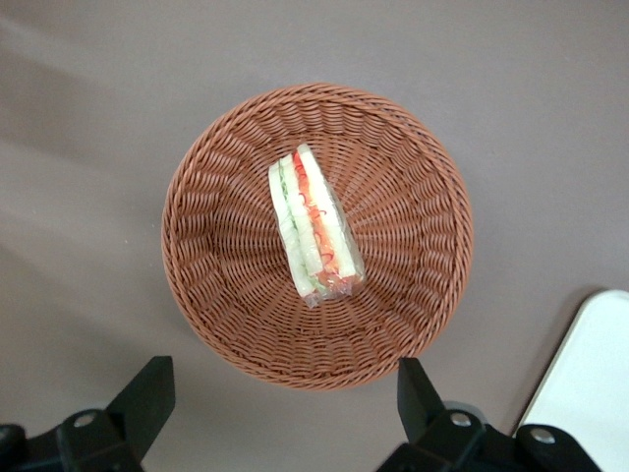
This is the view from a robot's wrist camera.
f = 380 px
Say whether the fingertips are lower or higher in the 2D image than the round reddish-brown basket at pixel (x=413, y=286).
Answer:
lower
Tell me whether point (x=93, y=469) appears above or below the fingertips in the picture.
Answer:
below
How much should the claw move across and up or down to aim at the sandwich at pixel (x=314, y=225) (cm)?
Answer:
1.1 right, then 4.1 up
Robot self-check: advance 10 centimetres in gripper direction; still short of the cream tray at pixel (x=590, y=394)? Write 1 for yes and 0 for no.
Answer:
1
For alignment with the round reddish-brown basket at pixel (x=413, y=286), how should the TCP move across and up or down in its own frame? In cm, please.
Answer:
11.4 right, then 3.5 down
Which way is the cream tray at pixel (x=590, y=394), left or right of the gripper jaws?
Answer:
right
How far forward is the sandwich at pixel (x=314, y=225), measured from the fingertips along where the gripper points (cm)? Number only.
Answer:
14.8
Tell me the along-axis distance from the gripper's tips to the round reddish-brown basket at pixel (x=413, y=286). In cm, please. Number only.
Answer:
23.4
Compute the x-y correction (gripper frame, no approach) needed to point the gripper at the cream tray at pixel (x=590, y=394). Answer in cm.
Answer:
32.4 right, then 16.5 down
